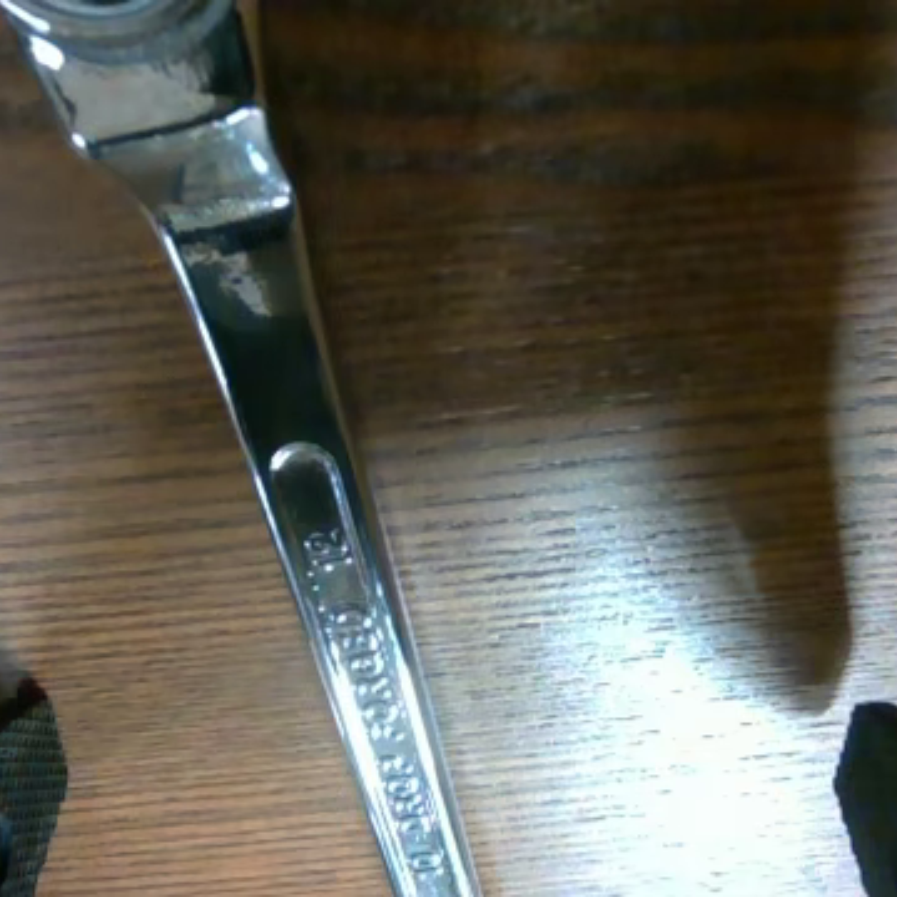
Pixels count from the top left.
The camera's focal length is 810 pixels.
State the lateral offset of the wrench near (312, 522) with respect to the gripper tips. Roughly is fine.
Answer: left: 13 mm
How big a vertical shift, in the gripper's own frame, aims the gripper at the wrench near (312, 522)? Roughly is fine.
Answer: up: 30 mm
